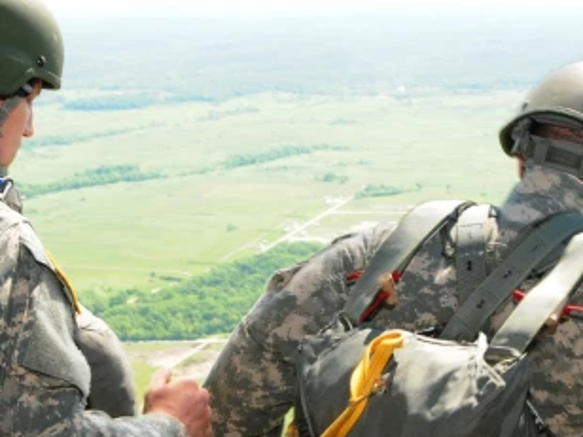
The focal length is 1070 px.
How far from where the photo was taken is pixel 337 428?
7.17 feet

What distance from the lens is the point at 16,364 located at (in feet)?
6.54

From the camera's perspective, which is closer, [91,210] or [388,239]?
[388,239]

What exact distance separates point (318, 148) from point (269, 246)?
15074 millimetres

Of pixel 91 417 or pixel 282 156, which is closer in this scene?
pixel 91 417

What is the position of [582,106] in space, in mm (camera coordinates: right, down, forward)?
(718, -278, 2767)

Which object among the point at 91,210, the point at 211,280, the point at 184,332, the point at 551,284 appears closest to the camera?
the point at 551,284

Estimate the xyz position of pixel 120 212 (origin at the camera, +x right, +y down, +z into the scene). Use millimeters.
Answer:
(-6351, -209, 39271)

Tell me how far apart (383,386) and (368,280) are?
16.6 inches

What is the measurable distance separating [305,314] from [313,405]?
1.59 feet

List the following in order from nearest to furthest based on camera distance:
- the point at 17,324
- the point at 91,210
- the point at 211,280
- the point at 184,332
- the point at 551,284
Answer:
the point at 17,324 → the point at 551,284 → the point at 184,332 → the point at 211,280 → the point at 91,210

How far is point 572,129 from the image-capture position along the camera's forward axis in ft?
9.22

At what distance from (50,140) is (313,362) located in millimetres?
54271

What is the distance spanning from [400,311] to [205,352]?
1908 centimetres

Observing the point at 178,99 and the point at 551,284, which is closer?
the point at 551,284

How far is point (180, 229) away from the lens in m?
36.9

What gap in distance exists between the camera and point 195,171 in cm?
4721

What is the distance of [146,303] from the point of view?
83.3ft

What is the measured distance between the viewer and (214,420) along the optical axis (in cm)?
293

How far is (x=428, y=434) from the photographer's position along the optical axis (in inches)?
83.2

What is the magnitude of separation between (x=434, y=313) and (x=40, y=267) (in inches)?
38.0

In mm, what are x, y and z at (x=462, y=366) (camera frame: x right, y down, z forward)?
(336, 294, 2174)

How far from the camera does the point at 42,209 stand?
1639 inches
